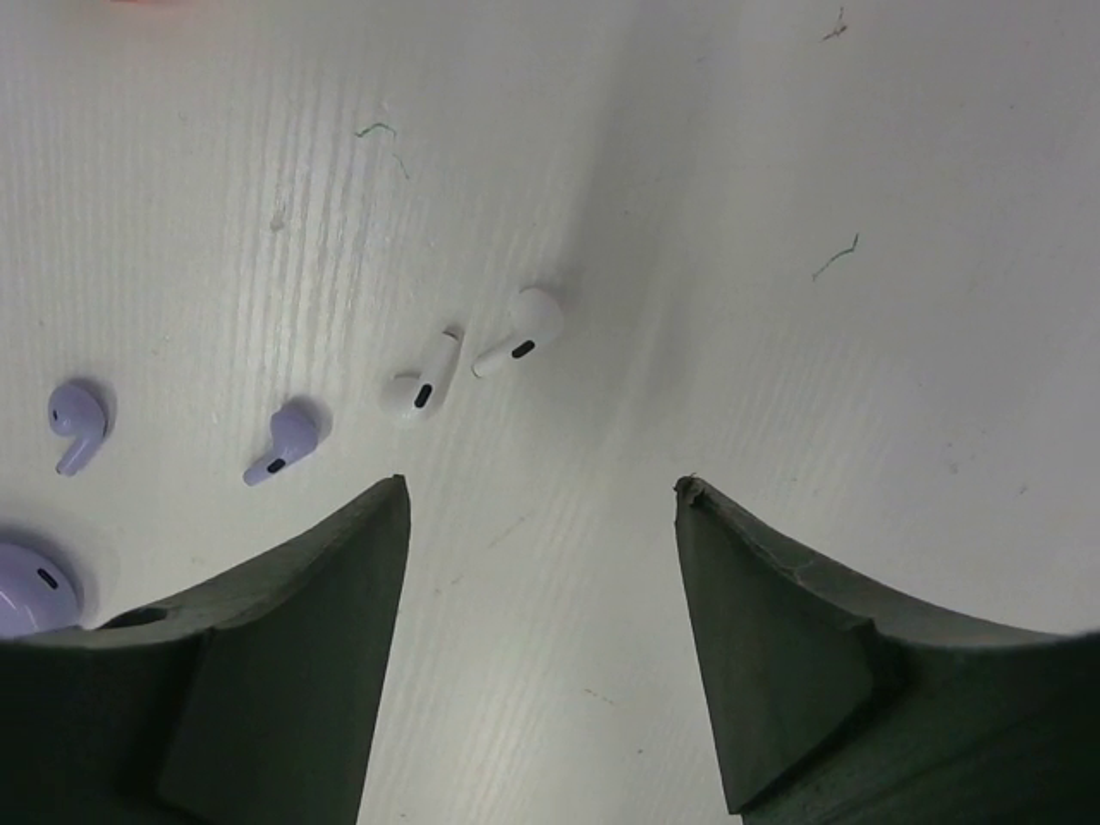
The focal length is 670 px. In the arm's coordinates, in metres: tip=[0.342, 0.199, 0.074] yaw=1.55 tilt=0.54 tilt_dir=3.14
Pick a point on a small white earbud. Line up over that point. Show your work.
Small white earbud: pixel (409, 399)
Going straight down, the gripper lands at: (545, 396)
Error right in the picture ~ -0.041 m
Error up in the picture ~ 0.001 m
Picture right, in the arm's axes = (cos(yaw), sin(yaw)) = (cos(1.55), sin(1.55)) = (0.021, 1.000)
Picture up, in the arm's axes = (-sin(yaw), cos(yaw)) = (-1.000, 0.021)
Move = error right * picture right + error up * picture up = -0.041 * (0.021, 1.000) + 0.001 * (-1.000, 0.021) = (-0.002, -0.041) m
Target = tip + move = (0.342, 0.199) + (-0.002, -0.041) = (0.340, 0.158) m
Length of the move = sqrt((-0.002)**2 + (-0.041)**2) = 0.041 m
Lined up to begin with (within 0.02 m)? 0.041 >= 0.02, so no
